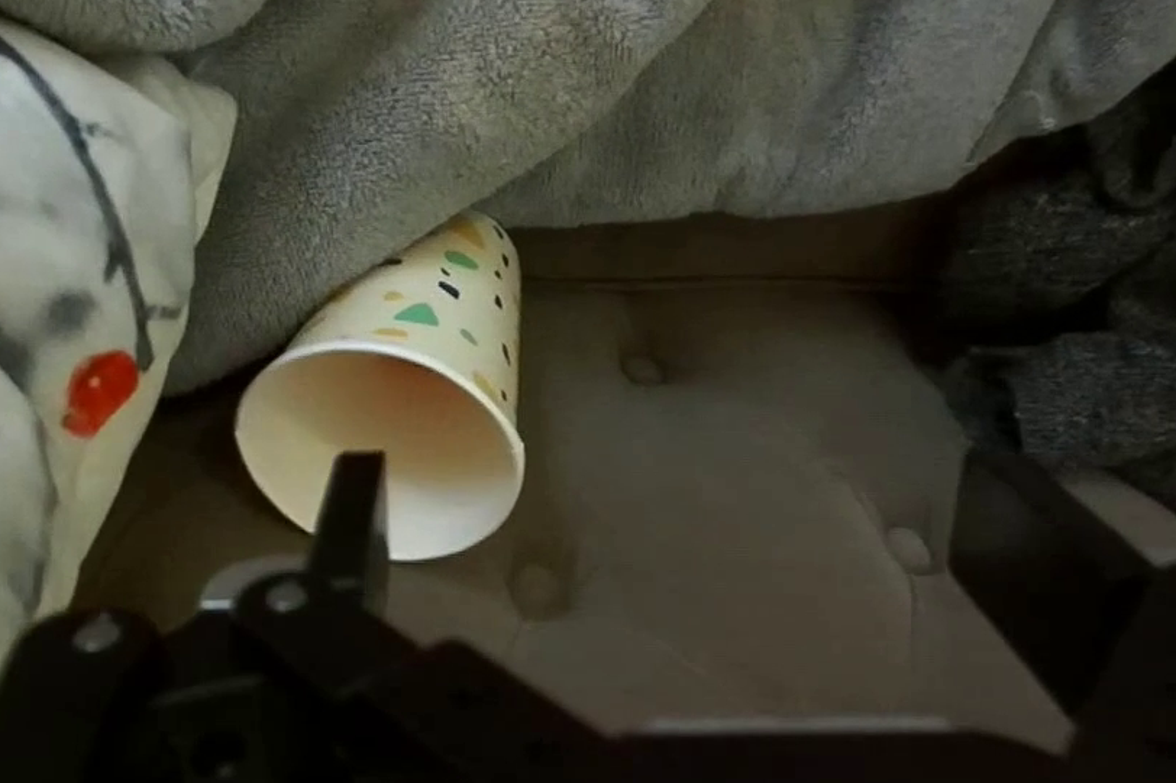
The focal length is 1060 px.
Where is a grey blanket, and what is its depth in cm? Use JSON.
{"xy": [569, 26], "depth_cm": 30.7}
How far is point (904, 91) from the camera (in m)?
0.369
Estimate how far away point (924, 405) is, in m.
0.462
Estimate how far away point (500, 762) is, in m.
0.084
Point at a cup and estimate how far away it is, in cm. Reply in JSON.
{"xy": [390, 381], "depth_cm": 34.8}
